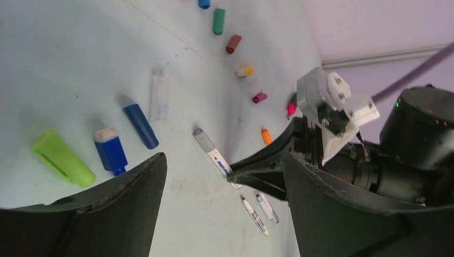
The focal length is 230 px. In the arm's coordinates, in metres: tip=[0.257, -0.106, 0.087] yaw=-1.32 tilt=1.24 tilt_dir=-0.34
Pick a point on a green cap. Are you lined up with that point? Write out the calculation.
Green cap: at (51, 149)
Where the gripper would land, going straight down: (140, 151)
Offset right in the picture: about -0.069 m
Offset up in the picture: about 0.006 m
Picture right, in the arm's axes = (cos(yaw), sin(yaw)) = (cos(-1.32), sin(-1.32)) = (0.248, -0.969)
Picture up, in the arm's axes = (-sin(yaw), cos(yaw)) = (0.969, 0.248)
Move = offset right * picture right + offset up * picture up = -0.069 * (0.248, -0.969) + 0.006 * (0.969, 0.248) = (-0.011, 0.068) m
Target = tip + move = (0.257, -0.106) + (-0.011, 0.068) = (0.246, -0.038) m
Distance to move = sqrt((-0.011)^2 + 0.068^2) = 0.069 m
Lined up (within 0.02 m)? 0.069 >= 0.02, so no
